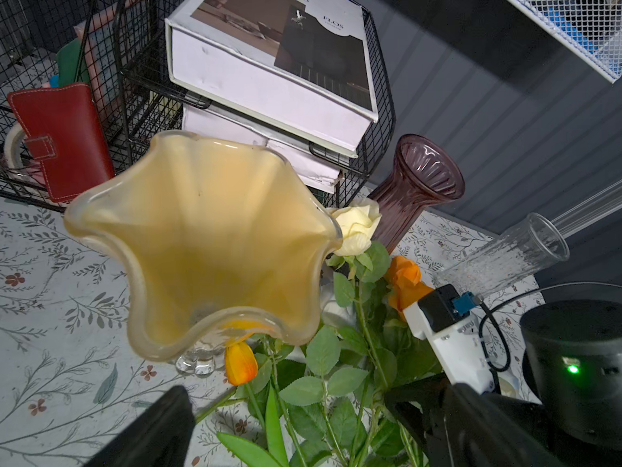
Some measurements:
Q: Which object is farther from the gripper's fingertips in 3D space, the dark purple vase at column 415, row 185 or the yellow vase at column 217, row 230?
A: The dark purple vase.
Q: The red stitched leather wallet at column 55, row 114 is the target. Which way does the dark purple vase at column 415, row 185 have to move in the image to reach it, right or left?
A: Left.
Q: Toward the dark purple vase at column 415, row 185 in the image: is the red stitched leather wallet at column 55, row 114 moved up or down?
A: Down.
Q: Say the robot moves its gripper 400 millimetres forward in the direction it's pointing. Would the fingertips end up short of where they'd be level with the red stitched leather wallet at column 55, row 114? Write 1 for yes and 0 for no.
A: 0
